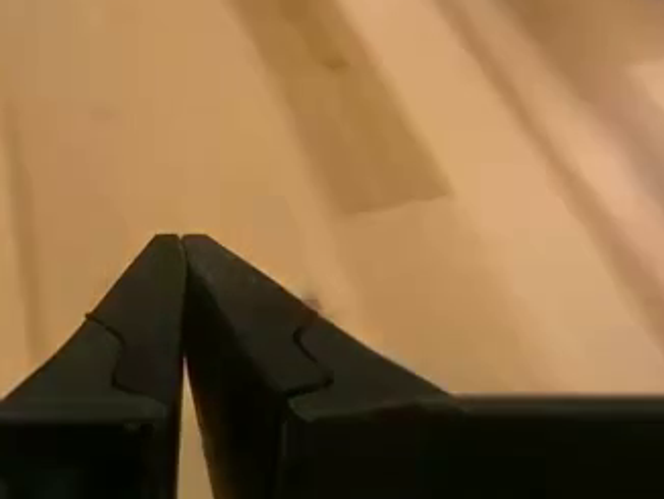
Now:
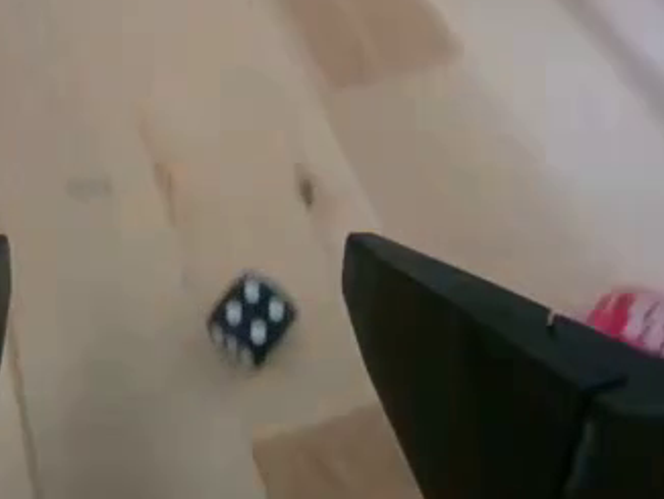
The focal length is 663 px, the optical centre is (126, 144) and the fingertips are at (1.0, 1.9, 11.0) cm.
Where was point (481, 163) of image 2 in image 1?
[467, 295]
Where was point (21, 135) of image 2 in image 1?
[64, 231]
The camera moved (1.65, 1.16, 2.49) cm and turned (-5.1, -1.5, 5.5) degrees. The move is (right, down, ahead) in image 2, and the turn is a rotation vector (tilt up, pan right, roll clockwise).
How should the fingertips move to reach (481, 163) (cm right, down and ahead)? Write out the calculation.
Match in image 1: (467, 295)
Lens distortion: small
With the camera's turn undone = (467, 295) rotated by (5.1, 1.5, -5.5) degrees = (494, 202)
Shift in y = 202 - 163 = 39 px
Pixels from centre = 202 - 144 = 58 px
Depth = (focal length * move down - pixels from centre * move ahead) / shift = (663 * 1.16 - 58 * 2.49) / 39 = (769.08 - 144.42) / 39 = 624.66 / 39 = 16.0 cm
Right of the camera = (x - centre x) * depth / focal length = (481 - 126) * 16.0 / 663 = 8.6 cm
Down from the camera = (y - centre y) * depth / focal length = (163 - 144) * 16.0 / 663 = 0.5 cm
Offset = (right, down, depth) - fingertips = (8.6, 0.5, 16.0) - (1.0, 1.9, 11.0) = (7.6, -1.4, 5.0) cm
Is that point where the fingertips would close? no
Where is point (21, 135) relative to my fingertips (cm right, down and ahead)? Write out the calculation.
Match in image 1: (64, 231)
Lens distortion: small
With the camera's turn undone = (64, 231) rotated by (5.1, 1.5, -5.5) degrees = (88, 176)
Shift in x = 88 - 21 = 67 px
Pixels from centre = 88 - 126 = -38 px
Depth = (focal length * move right - pixels from centre * move ahead) / shift = (663 * 1.65 - (-38) * 2.49) / 67 = (1093.95 - (-94.62)) / 67 = 1188.57 / 67 = 17.7 cm
Right of the camera = (x - centre x) * depth / focal length = (21 - 126) * 17.7 / 663 = -2.8 cm
Down from the camera = (y - centre y) * depth / focal length = (135 - 144) * 17.7 / 663 = -0.2 cm
Offset = (right, down, depth) - fingertips = (-2.8, -0.2, 17.7) - (1.0, 1.9, 11.0) = (-3.8, -2.1, 6.7) cm
Is that point where the fingertips would close? no
